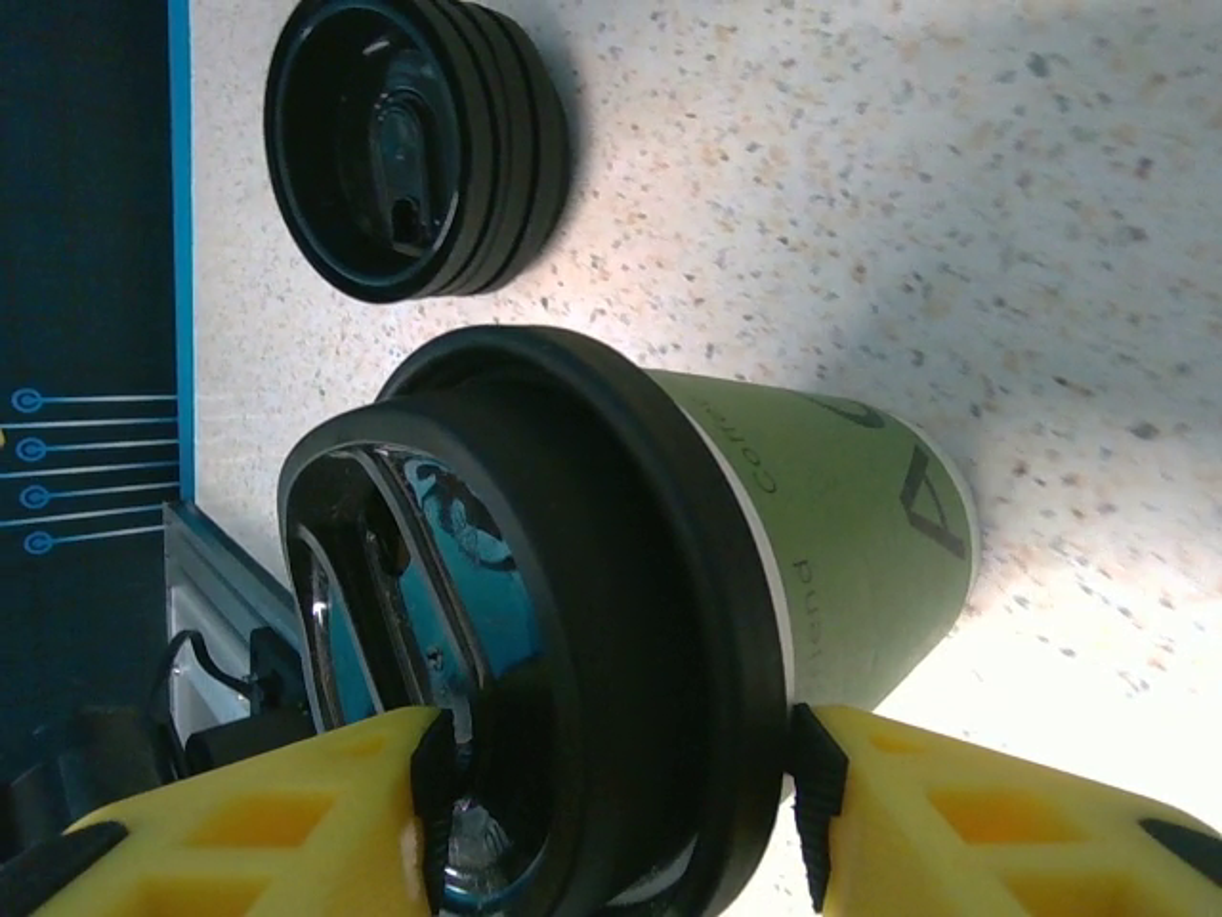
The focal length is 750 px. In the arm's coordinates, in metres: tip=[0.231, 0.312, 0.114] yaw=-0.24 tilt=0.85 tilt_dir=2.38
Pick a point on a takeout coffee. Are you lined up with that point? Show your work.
Takeout coffee: pixel (631, 633)
Where the gripper would land, going straight down: (624, 744)
Offset right in the image ≈ 0.010 m
Offset up in the image ≈ 0.018 m
Image right, in the arm's axes = (cos(yaw), sin(yaw)) = (cos(-0.24), sin(-0.24)) = (0.971, -0.238)
Image up, in the arm's axes = (-sin(yaw), cos(yaw)) = (0.238, 0.971)
Move = offset right · image right + offset up · image up = 0.010 · (0.971, -0.238) + 0.018 · (0.238, 0.971) = (0.014, 0.015) m
New position = tip + move = (0.231, 0.312) + (0.014, 0.015) = (0.245, 0.327) m
Distance to move = √(0.014² + 0.015²) = 0.021 m
Lined up (within 0.02 m)? 0.021 ≥ 0.02, so no
